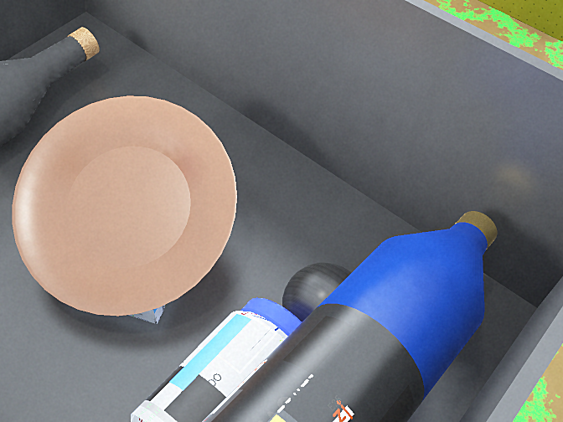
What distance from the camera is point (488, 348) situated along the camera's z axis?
0.537m

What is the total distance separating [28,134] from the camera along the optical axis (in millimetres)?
647

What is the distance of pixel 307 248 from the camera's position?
0.584 m

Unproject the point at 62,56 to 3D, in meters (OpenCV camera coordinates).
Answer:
(-0.218, -0.154, 0.643)

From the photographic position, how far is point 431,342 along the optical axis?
397 mm

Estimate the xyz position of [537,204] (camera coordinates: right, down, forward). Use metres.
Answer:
(0.188, -0.005, 0.486)

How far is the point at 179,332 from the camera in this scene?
0.532 meters

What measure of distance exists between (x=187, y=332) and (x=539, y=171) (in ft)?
0.972

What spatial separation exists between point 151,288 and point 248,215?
5.08 inches

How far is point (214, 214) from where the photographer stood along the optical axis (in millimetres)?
525

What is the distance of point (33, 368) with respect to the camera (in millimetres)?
508

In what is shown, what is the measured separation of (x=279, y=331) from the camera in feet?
1.474

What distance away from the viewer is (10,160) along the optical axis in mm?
627

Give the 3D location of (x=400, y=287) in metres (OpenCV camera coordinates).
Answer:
(0.074, 0.048, 0.408)
